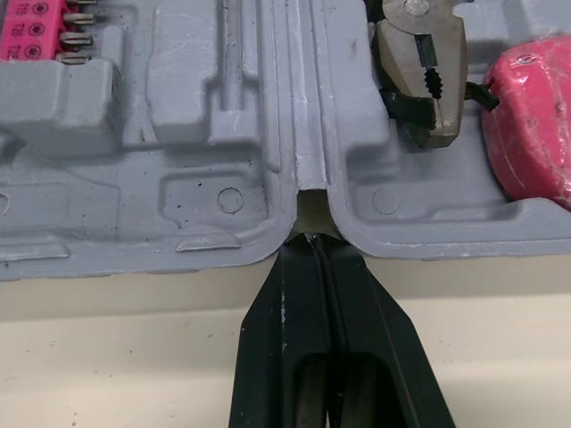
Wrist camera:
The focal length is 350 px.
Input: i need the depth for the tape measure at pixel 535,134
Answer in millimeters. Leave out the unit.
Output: 89
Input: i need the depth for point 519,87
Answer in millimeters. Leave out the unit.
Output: 95
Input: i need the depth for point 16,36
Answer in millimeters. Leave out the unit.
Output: 102
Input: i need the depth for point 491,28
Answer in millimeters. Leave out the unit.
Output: 108
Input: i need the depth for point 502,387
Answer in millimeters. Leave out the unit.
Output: 97
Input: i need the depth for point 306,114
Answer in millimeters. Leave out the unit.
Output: 91
